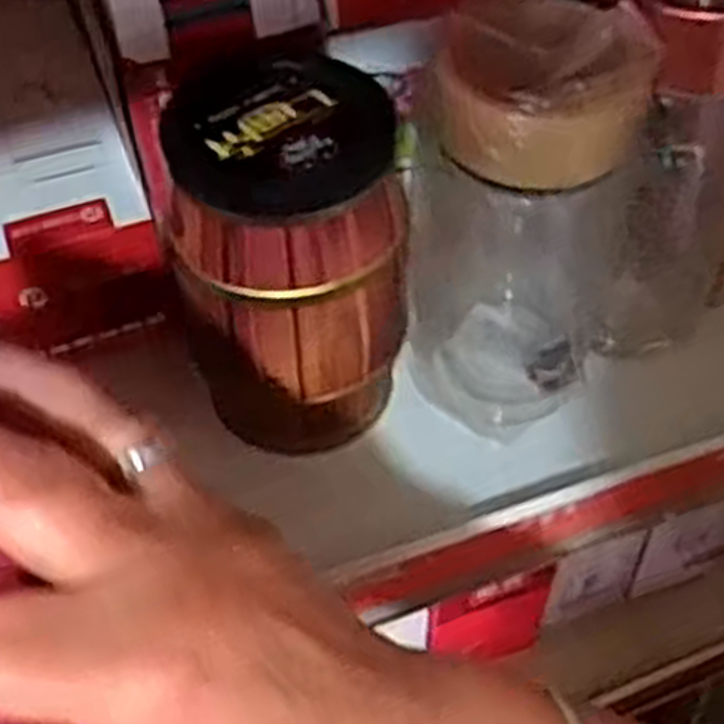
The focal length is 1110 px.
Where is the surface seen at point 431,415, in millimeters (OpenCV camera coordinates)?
(29, 22, 455)

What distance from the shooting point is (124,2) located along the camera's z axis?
1.171 feet

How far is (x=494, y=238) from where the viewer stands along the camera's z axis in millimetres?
454

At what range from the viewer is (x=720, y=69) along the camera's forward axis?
1.202 feet

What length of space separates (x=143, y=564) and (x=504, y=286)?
26.3cm

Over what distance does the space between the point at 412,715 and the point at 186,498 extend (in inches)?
2.76

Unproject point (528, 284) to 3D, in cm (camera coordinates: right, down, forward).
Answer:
(6.9, -3.2, 45.4)

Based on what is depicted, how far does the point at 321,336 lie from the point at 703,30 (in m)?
0.161

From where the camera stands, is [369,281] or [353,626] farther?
[369,281]

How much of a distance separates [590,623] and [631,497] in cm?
36.6

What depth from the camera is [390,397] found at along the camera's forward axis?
0.463m

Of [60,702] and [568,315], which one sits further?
[568,315]

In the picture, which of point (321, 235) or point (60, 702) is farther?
point (321, 235)

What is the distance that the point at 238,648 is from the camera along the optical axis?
0.225 metres

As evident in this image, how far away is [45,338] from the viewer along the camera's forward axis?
17.87 inches

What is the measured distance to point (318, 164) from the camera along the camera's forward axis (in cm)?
35.0

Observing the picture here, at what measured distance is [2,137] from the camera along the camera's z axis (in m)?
0.462

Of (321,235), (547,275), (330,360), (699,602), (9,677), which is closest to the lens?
(9,677)

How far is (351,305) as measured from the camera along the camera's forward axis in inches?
14.69

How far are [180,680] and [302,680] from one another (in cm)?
2.7

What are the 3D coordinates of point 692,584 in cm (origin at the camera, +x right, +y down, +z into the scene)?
(21.9, 14.8, 73.2)

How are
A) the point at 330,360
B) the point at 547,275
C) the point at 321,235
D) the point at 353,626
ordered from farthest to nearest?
the point at 547,275, the point at 330,360, the point at 321,235, the point at 353,626

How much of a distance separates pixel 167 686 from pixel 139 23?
0.745 feet
